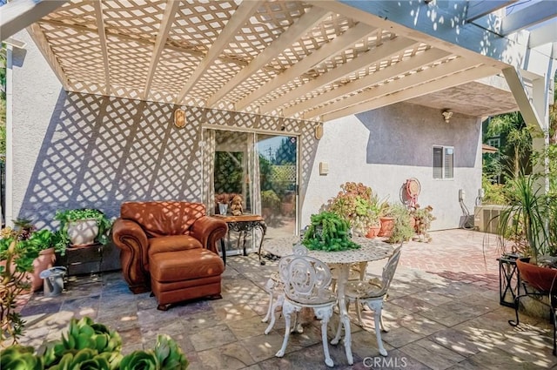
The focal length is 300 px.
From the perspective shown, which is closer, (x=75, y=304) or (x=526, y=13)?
(x=526, y=13)

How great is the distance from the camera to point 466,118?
862cm

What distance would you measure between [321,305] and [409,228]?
5.27m

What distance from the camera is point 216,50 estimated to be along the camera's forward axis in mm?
2871

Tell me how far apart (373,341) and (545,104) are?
3453mm

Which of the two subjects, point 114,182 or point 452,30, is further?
point 114,182

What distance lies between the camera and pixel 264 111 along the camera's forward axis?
18.4 ft

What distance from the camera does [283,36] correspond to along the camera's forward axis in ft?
9.07

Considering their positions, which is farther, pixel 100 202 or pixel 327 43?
pixel 100 202

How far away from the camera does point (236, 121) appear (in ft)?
18.2

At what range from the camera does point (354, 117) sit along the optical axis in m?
6.85

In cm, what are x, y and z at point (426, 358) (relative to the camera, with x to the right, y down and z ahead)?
(116, 137, 235)

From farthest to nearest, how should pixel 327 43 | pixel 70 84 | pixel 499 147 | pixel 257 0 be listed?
pixel 499 147 → pixel 70 84 → pixel 327 43 → pixel 257 0

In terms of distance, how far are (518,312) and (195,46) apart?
4.45 meters

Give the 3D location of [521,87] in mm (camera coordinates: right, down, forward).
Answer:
(2633, -1055, 3227)

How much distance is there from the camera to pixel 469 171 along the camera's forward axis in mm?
8797

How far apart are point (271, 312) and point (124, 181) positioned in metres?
3.32

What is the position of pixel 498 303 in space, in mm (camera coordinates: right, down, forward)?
(2515, 1355, 3412)

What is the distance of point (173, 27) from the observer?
2.71m

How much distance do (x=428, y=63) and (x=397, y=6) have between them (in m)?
1.24

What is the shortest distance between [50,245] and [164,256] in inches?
71.3

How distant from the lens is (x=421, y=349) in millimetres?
2473

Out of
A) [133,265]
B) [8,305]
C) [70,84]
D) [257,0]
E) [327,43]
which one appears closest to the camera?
[8,305]
